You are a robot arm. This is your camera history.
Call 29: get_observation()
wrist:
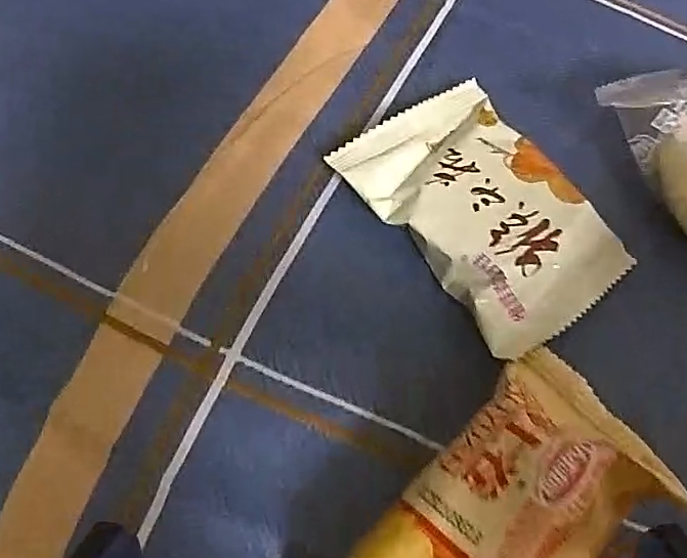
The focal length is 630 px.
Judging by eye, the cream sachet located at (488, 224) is 0.182 m from the camera.
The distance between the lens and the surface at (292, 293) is 0.194 m.
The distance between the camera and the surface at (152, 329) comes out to 0.190 m.
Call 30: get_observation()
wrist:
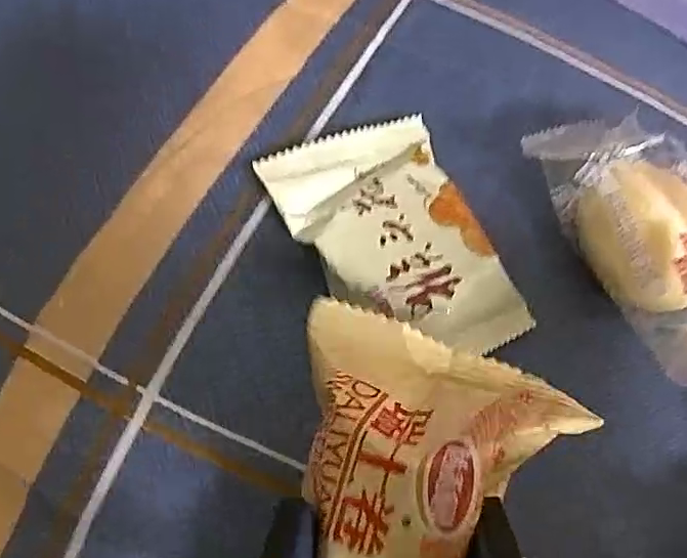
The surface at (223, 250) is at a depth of 0.205 m.
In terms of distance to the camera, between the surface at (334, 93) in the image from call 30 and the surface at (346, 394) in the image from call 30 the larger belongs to the surface at (334, 93) in the image from call 30.
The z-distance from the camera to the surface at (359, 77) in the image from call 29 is 0.235 m.
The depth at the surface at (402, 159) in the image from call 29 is 0.199 m.
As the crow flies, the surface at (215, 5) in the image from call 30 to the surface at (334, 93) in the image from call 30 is 0.075 m.
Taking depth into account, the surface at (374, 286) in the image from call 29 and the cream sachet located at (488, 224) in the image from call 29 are 0.040 m apart.
